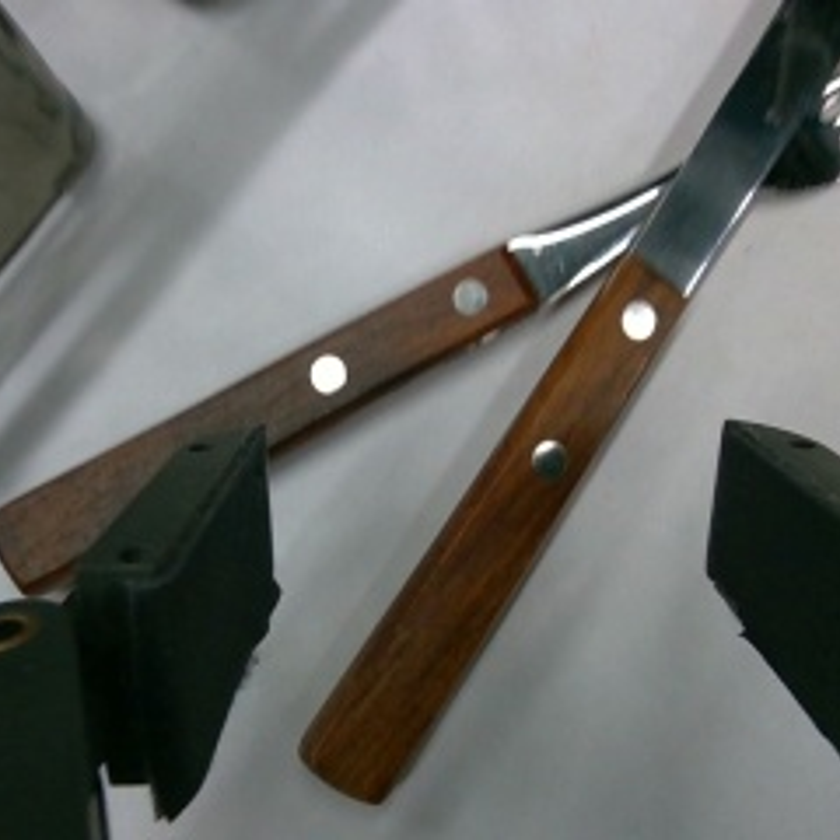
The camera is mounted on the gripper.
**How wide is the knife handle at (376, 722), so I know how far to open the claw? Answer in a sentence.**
The true width of the knife handle at (376, 722) is 0.6 in.

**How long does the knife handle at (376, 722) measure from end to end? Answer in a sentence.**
The longest measurement of the knife handle at (376, 722) is around 3.8 in.

